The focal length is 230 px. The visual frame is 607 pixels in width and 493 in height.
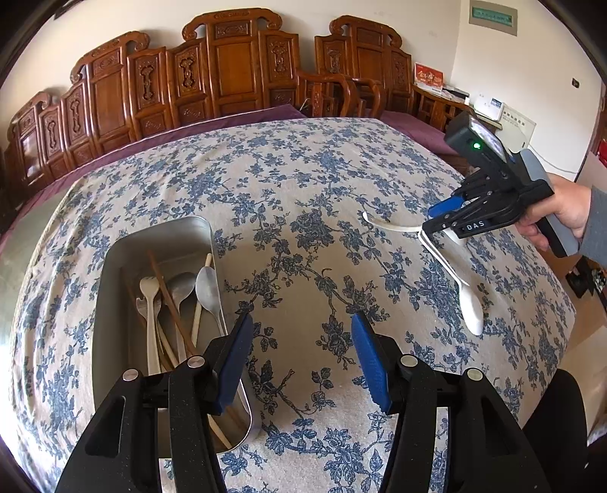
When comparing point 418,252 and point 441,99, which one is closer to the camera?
point 418,252

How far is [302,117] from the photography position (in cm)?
91.3

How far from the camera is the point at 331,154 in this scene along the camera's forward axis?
43.0cm

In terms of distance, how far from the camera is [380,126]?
599 mm

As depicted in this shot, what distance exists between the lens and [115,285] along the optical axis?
7.02 inches

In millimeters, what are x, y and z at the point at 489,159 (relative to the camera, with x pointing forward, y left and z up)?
(145, -168, 89)

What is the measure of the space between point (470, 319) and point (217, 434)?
0.26 m

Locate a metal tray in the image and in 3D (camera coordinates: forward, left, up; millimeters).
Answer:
(159, 243), at (217, 154, 16)

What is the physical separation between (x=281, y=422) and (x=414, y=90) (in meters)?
1.78

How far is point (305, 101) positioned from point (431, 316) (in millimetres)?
1137

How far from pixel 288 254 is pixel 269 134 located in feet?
1.24

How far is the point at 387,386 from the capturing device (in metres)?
0.07

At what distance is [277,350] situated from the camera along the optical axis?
18.8 centimetres

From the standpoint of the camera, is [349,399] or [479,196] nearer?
[349,399]

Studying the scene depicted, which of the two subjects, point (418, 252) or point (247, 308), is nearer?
point (247, 308)

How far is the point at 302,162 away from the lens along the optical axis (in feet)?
1.31

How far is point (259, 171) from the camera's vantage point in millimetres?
376

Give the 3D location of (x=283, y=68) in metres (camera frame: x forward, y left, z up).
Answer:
(0.932, 0.101, 1.009)

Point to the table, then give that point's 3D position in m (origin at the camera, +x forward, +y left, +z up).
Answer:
(304, 182), at (0.353, -0.002, 0.119)
